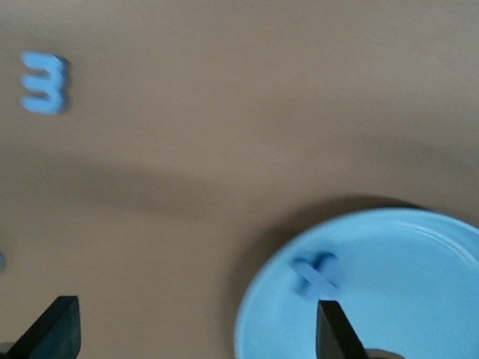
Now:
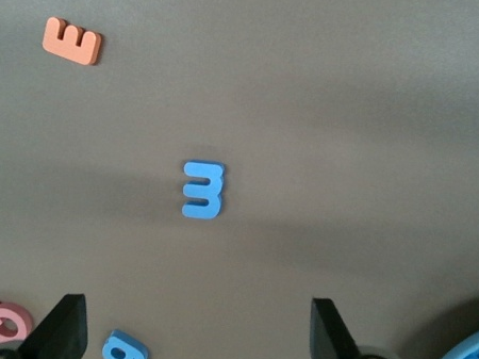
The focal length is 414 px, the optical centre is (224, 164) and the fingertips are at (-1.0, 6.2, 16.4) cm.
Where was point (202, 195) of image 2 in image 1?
[41, 88]
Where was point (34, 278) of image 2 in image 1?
out of view
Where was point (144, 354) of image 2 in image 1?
out of view
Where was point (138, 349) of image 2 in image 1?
out of view
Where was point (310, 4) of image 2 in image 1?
out of view
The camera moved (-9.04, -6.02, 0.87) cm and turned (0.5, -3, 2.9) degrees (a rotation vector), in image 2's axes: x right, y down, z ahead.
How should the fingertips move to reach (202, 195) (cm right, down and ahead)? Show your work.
Match in image 1: (41, 88)
Lens distortion: small
With the camera's turn undone = (41, 88) rotated by (-0.5, 3, -2.9) degrees = (63, 102)
Shift in x = 63 - 202 = -139 px
Pixels from centre = 63 - 224 = -161 px
Depth = (focal length * move right - pixels from centre * move ahead) / shift = (414 * (-9.04) - (-161) * 0.87) / (-139) = (-3742.56 - (-140.07)) / (-139) = -3602.49 / (-139) = 25.9 cm
Right of the camera = (x - centre x) * depth / focal length = (202 - 224) * 25.9 / 414 = -1.4 cm
Down from the camera = (y - centre y) * depth / focal length = (195 - 164) * 25.9 / 414 = 1.9 cm
Offset = (right, down, depth) - fingertips = (-1.4, 1.9, 25.9) - (-1.0, 6.2, 16.4) = (-0.4, -4.3, 9.5) cm
Would closing now pinch that exact spot? no
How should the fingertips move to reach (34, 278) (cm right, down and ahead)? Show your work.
Match in image 1: out of view, so can't triangulate
Depth by eye ~ 29.9 cm
Right of the camera ~ -13.9 cm
Down from the camera ~ 8.3 cm
Offset = (right, down, depth) - fingertips = (-13.9, 8.3, 29.9) - (-1.0, 6.2, 16.4) = (-12.9, 2.1, 13.5) cm
Would closing now pinch that exact spot? no
